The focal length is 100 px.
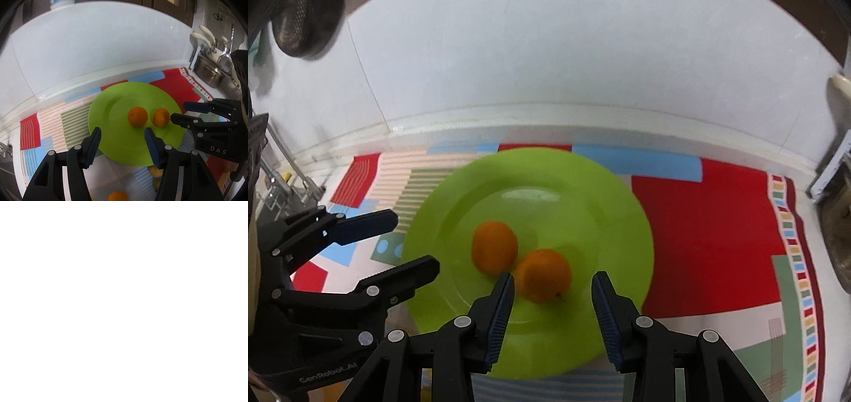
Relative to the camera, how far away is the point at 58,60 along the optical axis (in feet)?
0.525

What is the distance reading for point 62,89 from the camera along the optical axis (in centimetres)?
21.1

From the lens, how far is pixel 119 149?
157 mm

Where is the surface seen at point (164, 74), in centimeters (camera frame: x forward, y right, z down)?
(33.1, 16.0, -11.8)

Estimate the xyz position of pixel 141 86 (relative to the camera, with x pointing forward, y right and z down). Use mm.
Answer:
(266, 53, -54)

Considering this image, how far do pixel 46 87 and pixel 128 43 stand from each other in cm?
24.6

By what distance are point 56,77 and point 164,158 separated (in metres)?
0.258

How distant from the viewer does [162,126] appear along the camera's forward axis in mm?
181

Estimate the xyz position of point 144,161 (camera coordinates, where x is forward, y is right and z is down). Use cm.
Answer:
(14.0, 3.8, 9.7)

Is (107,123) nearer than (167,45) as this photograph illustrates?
Yes

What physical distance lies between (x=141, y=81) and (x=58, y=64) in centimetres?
24.5

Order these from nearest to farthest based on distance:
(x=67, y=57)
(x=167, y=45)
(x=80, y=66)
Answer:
(x=67, y=57) < (x=80, y=66) < (x=167, y=45)

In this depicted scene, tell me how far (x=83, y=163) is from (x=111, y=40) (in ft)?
0.794

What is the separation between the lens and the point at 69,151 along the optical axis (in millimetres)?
67

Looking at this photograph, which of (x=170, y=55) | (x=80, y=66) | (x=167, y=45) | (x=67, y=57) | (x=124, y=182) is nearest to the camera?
(x=124, y=182)

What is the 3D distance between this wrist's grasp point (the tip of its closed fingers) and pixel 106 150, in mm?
56

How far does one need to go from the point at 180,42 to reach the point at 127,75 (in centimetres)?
30.0

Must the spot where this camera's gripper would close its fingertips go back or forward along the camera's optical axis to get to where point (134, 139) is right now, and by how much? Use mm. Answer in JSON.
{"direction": "forward", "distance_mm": 48}

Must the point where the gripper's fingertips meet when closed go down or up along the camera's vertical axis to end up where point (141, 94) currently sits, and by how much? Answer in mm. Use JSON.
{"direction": "up", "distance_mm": 63}

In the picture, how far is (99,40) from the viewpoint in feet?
0.581

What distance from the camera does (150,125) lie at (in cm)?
20.1

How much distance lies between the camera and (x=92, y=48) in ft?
0.610

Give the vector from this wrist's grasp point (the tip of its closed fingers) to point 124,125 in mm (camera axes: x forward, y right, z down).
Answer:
(68, 5, 10)

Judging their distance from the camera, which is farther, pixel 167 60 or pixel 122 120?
pixel 167 60

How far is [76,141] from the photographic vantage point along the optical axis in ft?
0.564

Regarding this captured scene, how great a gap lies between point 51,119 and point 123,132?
18.8cm
